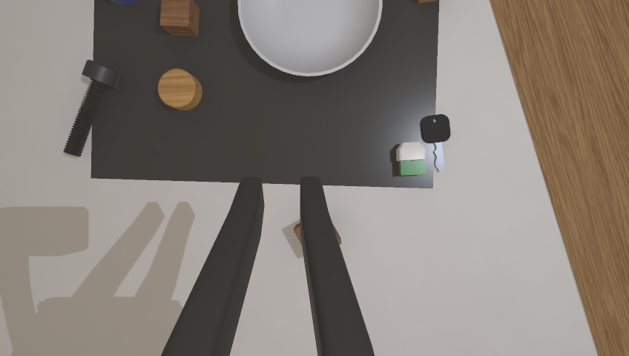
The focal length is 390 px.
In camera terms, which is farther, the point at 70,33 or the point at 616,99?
the point at 616,99

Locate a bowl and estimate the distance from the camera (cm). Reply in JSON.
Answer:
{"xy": [309, 32], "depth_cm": 37.6}

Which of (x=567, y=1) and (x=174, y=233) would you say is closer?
(x=174, y=233)

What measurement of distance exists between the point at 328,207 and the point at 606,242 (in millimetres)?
950

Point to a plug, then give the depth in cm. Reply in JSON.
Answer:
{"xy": [411, 159], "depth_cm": 36.0}

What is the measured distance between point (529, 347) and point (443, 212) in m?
0.157

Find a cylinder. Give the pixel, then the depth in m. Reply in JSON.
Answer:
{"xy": [179, 90], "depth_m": 0.363}

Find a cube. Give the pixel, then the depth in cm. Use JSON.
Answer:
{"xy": [179, 17], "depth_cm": 35.7}

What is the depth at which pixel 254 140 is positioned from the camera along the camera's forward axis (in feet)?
1.258

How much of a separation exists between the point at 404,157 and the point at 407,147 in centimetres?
1.0

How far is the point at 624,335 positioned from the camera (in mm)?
981

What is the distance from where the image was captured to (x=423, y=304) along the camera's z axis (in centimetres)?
38.0

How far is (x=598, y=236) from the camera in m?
0.979

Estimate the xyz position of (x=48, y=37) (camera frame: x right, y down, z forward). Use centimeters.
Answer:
(-26.9, -14.2, 39.0)

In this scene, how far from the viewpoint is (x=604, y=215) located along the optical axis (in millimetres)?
978

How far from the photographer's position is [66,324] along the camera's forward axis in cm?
39.4

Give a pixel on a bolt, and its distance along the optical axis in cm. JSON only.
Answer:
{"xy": [90, 104], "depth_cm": 37.0}

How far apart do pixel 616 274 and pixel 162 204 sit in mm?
1114

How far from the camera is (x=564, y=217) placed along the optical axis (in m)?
0.981

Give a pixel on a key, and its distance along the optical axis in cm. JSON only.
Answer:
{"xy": [436, 135], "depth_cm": 37.4}

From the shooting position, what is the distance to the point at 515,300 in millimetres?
377

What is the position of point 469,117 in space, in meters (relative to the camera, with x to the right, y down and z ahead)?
(0.152, -0.059, 0.376)
